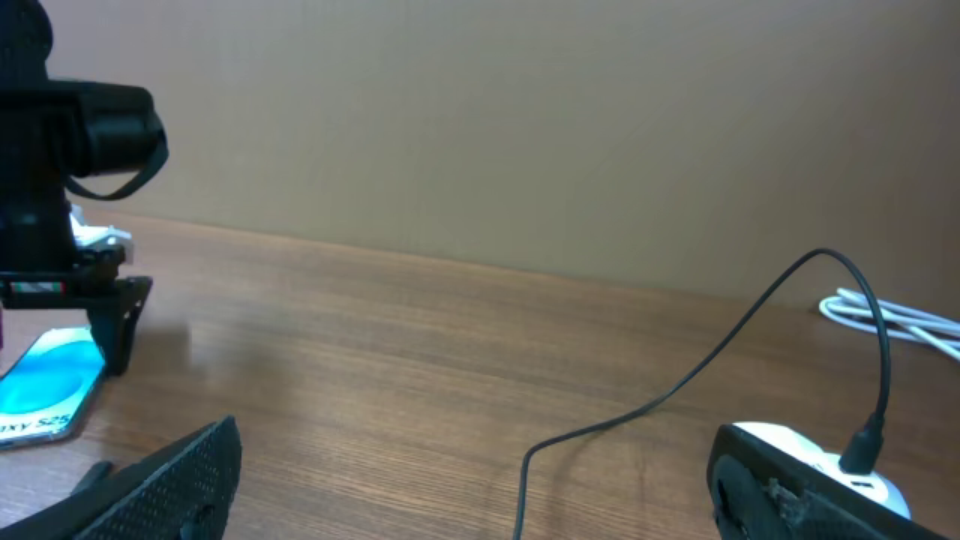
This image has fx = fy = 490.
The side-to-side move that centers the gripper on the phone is 32.7 cm to the left.
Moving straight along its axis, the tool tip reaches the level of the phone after 22.7 cm.
